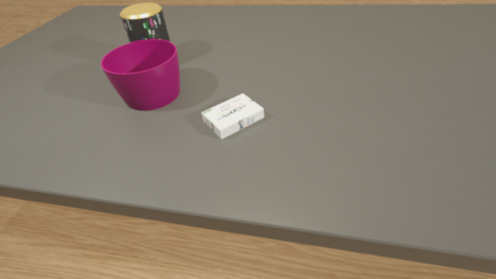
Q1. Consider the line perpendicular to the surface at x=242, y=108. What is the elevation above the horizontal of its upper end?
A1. 90°

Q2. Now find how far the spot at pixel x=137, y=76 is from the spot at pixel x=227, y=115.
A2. 5.6 in

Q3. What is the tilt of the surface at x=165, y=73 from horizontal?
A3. 84°

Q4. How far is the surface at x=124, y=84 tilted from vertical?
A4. 7°

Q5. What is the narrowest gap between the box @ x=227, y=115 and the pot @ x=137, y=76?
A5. 3.0 in

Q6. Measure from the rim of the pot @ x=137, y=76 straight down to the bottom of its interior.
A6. 2.9 in

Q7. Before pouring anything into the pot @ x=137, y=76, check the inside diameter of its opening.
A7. 4.5 in

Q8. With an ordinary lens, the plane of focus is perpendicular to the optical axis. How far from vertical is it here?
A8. 42°

